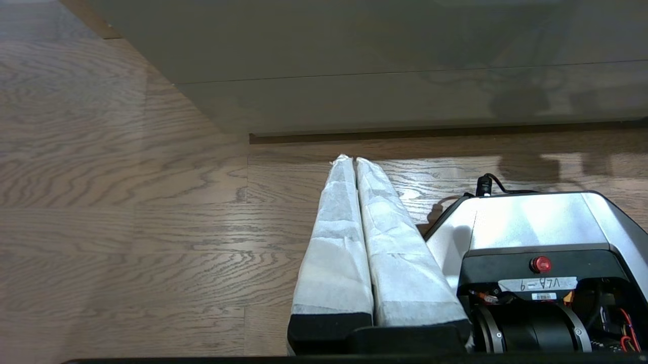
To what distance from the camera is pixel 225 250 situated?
834mm

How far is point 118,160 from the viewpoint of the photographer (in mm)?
886

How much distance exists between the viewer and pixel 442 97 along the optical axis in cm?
65.3

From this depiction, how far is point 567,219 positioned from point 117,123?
108.6 cm

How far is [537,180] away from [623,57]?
361 millimetres

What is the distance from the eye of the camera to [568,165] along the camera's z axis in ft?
2.779

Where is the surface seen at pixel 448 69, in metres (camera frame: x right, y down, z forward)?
(0.210, -0.200, 0.556)

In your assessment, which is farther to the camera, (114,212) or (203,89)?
(114,212)

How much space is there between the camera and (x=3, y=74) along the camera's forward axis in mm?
949

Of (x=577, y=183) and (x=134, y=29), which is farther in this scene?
(x=577, y=183)

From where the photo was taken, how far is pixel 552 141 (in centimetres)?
86.2

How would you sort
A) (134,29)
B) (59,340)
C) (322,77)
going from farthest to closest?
(59,340) > (322,77) > (134,29)

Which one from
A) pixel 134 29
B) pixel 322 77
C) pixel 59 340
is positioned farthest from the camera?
pixel 59 340

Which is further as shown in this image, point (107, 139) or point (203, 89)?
point (107, 139)

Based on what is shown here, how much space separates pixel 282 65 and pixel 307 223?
16.41 inches

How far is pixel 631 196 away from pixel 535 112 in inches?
14.68

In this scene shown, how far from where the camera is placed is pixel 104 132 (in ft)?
2.964

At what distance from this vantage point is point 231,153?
88.4 cm

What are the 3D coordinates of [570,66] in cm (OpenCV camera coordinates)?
(42.8, -20.9, 56.9)

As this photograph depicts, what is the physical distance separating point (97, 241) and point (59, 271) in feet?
0.384

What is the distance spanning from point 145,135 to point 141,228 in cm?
25.4

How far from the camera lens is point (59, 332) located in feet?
2.644

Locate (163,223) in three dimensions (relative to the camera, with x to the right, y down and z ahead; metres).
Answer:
(-0.420, 0.096, 0.850)
